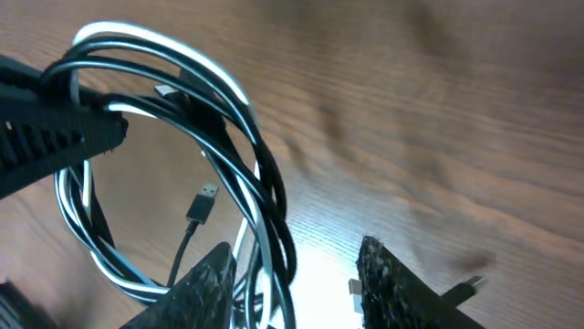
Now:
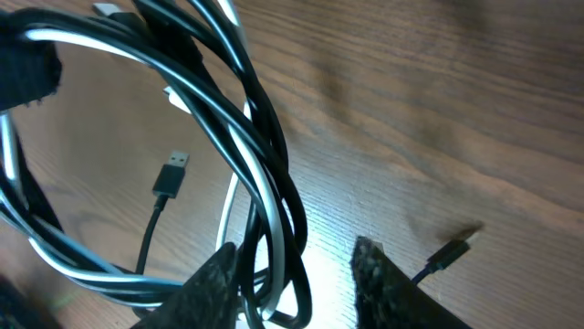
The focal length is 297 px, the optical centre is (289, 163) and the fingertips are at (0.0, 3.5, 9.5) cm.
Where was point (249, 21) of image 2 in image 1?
[264, 73]
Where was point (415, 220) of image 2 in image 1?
[419, 248]
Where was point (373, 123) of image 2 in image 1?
[377, 161]
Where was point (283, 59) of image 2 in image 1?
[295, 106]
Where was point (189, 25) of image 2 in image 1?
[216, 106]
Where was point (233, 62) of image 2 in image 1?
[247, 134]
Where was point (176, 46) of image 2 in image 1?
[208, 118]
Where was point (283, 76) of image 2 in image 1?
[295, 120]
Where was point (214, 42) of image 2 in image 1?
[234, 118]
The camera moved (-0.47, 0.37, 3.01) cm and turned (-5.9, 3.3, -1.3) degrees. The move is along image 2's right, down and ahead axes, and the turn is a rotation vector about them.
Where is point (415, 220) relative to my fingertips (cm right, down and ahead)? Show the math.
Match in image 1: (419, 248)
Lens distortion: small
With the camera's turn undone = (419, 248) rotated by (5.9, -3.3, 1.3) degrees = (395, 217)
Parallax in x = 395 − 415 = -20 px
Pixels from centre = 395 − 289 = 106 px
Depth = (focal length × move right − pixels from centre × move ahead) / parallax = (297 × (-0.47) − 106 × 3.01) / (-20) = (-139.59 − 319.06) / (-20) = -458.65 / (-20) = 22.9 cm
Right of the camera = (x − centre x) × depth / focal length = (415 − 289) × 22.9 / 297 = 9.7 cm
Down from the camera = (y − centre y) × depth / focal length = (220 − 163) × 22.9 / 297 = 4.4 cm
From the fingertips = (right, down, depth) − fingertips = (9.7, 4.4, 22.9) − (0.0, 3.5, 9.5) = (9.7, 0.9, 13.4) cm
Between the fingers? no
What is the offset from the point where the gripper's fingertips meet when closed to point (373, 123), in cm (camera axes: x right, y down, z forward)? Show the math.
Match in image 1: (377, 161)
Lens distortion: small
With the camera's turn undone = (377, 161) rotated by (5.9, -3.3, 1.3) degrees = (359, 132)
Parallax in x = 359 − 373 = -14 px
Pixels from centre = 359 − 289 = 70 px
Depth = (focal length × move right − pixels from centre × move ahead) / parallax = (297 × (-0.47) − 70 × 3.01) / (-14) = (-139.59 − 210.7) / (-14) = -350.29 / (-14) = 25.0 cm
Right of the camera = (x − centre x) × depth / focal length = (373 − 289) × 25.0 / 297 = 7.1 cm
Down from the camera = (y − centre y) × depth / focal length = (123 − 163) × 25.0 / 297 = -3.4 cm
From the fingertips = (right, down, depth) − fingertips = (7.1, -3.4, 25.0) − (0.0, 3.5, 9.5) = (7.1, -6.9, 15.5) cm
Between the fingers? no
